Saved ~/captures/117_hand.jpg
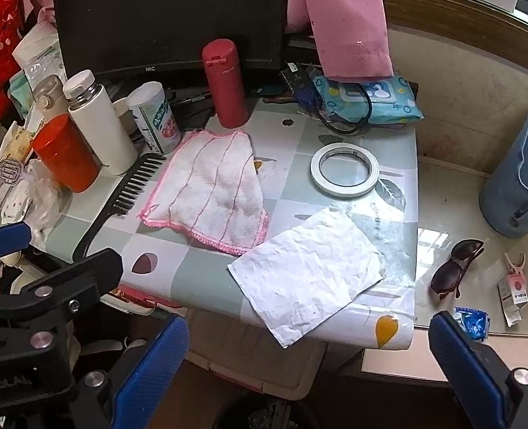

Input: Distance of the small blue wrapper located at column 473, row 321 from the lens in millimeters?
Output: The distance between the lens and the small blue wrapper located at column 473, row 321 is 369 mm.
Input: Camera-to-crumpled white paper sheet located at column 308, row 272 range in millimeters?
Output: The depth of the crumpled white paper sheet located at column 308, row 272 is 341 mm.
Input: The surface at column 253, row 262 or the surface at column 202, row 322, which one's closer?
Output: Between the surface at column 253, row 262 and the surface at column 202, row 322, the nearer to the camera turns out to be the surface at column 253, row 262.
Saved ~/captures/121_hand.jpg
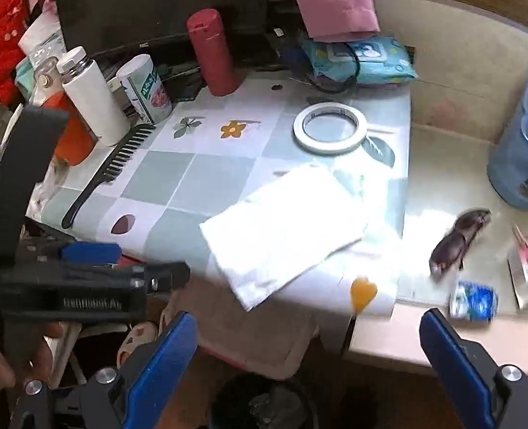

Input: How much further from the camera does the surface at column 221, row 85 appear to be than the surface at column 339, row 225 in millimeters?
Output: The front-to-back separation from the surface at column 339, row 225 back to the surface at column 221, row 85 is 168 mm.
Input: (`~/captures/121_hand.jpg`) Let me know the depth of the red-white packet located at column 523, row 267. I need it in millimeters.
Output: In camera coordinates, the red-white packet located at column 523, row 267 has a depth of 314 mm.
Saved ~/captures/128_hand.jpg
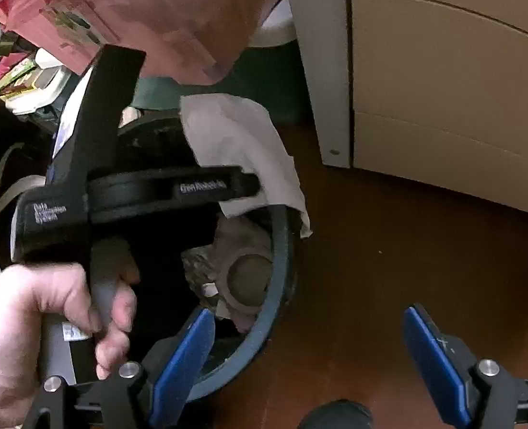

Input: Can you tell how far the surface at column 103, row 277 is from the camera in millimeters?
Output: In this image, the depth of the surface at column 103, row 277 is roughly 142 mm.
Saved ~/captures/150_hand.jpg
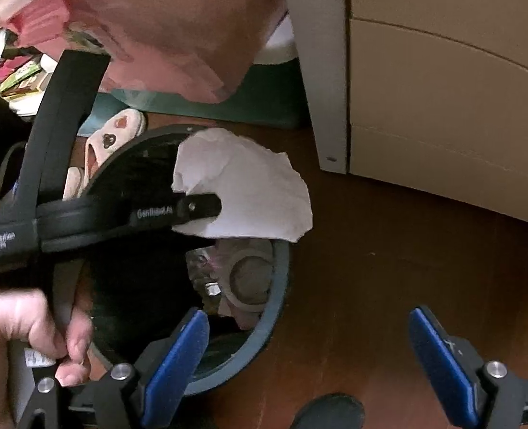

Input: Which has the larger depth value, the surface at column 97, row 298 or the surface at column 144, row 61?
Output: Between the surface at column 97, row 298 and the surface at column 144, row 61, the one lying at greater depth is the surface at column 97, row 298.
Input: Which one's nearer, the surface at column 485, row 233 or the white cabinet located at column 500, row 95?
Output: Of the two, the surface at column 485, row 233 and the white cabinet located at column 500, row 95, the one nearest the camera is the white cabinet located at column 500, row 95.
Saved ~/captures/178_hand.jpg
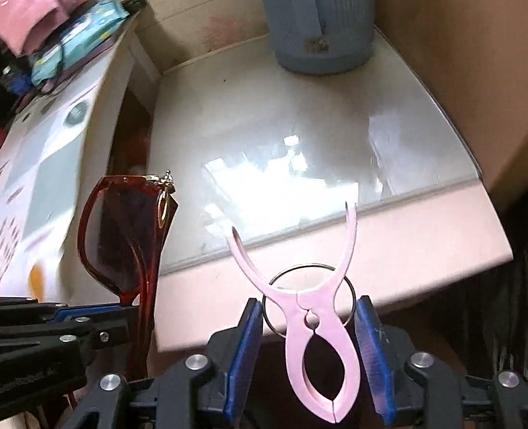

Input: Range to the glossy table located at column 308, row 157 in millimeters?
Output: Measured from the camera, the glossy table located at column 308, row 157 is 324 mm away.
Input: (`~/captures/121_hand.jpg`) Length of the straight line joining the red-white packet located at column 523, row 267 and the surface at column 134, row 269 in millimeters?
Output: The distance separating the red-white packet located at column 523, row 267 and the surface at column 134, row 269 is roughly 491 mm.
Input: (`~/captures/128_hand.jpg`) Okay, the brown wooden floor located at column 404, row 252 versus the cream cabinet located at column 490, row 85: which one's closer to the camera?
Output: Depth-wise, of the brown wooden floor located at column 404, row 252 and the cream cabinet located at column 490, row 85, the nearer is the cream cabinet.
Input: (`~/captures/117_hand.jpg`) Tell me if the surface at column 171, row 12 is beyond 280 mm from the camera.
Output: Yes
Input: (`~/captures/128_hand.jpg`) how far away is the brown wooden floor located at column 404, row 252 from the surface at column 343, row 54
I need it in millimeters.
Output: The straight-line distance between the surface at column 343, row 54 and the brown wooden floor located at column 404, row 252 is 341 mm.
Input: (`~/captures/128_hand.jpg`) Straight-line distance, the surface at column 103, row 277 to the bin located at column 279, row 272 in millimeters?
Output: The Euclidean distance from the surface at column 103, row 277 to the bin located at column 279, row 272 measures 115 mm.
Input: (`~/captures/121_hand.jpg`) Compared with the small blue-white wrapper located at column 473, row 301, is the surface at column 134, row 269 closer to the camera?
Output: Yes
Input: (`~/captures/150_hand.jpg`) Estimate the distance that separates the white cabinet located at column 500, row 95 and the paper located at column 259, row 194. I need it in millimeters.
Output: The straight-line distance between the white cabinet located at column 500, row 95 and the paper located at column 259, row 194 is 228 mm.
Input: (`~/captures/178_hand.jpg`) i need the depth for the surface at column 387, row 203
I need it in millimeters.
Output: From the lens, the surface at column 387, row 203 is about 279 mm away.
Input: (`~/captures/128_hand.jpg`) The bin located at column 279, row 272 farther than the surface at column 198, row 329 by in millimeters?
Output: The extra depth of the bin located at column 279, row 272 over the surface at column 198, row 329 is 98 mm.
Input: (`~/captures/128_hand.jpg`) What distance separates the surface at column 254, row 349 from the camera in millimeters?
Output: The estimated depth of the surface at column 254, row 349 from the camera is 189 mm.
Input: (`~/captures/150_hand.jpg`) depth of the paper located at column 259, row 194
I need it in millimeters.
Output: By my estimate, the paper located at column 259, row 194 is 241 mm from the camera.
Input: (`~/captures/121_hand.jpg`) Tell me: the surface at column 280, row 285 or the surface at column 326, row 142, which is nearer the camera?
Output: Between the surface at column 280, row 285 and the surface at column 326, row 142, the lens is nearest to the surface at column 280, row 285.
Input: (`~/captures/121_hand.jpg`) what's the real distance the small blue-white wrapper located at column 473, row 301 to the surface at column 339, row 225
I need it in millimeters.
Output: The distance of the small blue-white wrapper located at column 473, row 301 from the surface at column 339, row 225 is about 240 mm.
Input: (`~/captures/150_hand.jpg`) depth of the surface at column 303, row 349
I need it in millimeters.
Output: The range from the camera to the surface at column 303, row 349 is 482 mm.
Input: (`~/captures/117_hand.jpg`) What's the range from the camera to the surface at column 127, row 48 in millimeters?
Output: The depth at the surface at column 127, row 48 is 462 mm.
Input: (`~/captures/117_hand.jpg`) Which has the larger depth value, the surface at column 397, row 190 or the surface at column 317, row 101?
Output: As for the surface at column 397, row 190 and the surface at column 317, row 101, the farther away is the surface at column 317, row 101.
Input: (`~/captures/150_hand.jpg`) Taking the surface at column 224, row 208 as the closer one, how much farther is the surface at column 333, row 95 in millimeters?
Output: Behind the surface at column 224, row 208, at a greater camera distance, sits the surface at column 333, row 95, by 83 mm.
